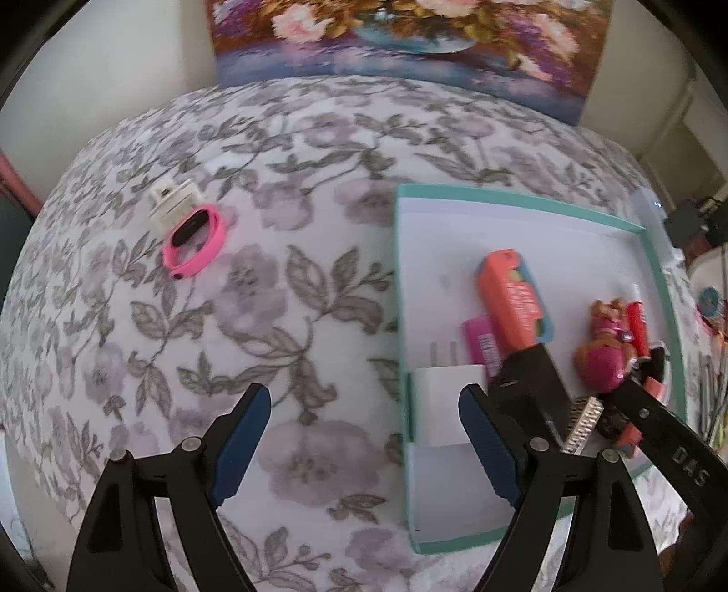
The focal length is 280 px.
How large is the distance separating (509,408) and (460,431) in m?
0.03

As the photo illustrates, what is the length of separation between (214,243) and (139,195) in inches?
7.04

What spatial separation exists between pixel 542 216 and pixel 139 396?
0.36 m

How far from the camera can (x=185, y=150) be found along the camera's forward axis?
25.4cm

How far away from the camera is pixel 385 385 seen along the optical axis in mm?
166

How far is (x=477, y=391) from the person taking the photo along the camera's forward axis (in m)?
0.10

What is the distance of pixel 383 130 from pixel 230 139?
6.89 inches

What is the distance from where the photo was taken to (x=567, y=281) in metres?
0.18

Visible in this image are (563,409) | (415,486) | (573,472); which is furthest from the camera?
(415,486)

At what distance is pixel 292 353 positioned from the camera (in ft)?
0.57

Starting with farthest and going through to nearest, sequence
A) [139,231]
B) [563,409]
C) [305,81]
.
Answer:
[305,81] → [139,231] → [563,409]

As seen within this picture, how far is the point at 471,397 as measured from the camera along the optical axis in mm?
100

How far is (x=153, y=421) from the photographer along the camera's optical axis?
6.10 inches

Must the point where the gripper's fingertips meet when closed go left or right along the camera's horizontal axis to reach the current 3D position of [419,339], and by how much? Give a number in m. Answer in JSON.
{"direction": "right", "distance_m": 0.036}

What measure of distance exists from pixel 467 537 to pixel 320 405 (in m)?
0.12

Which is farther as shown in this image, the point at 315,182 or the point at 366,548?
the point at 315,182

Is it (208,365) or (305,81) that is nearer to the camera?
(208,365)

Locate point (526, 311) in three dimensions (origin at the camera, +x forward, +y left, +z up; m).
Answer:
(0.154, -0.103, 0.001)

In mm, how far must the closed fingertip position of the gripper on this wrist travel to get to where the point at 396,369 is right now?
44

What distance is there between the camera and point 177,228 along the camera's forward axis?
0.19 metres

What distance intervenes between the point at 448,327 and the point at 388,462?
0.306ft

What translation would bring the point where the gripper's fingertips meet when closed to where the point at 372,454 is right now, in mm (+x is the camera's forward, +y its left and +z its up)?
(22, -6, -50)

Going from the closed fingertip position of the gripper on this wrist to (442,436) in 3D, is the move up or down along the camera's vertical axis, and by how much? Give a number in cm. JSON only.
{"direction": "down", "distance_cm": 2.8}

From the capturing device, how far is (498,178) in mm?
223

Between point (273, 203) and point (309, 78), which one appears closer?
point (273, 203)

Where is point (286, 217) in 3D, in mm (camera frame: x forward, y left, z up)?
(208, 60, 76)

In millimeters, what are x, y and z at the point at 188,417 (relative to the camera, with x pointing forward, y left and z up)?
(158, 122, -73)
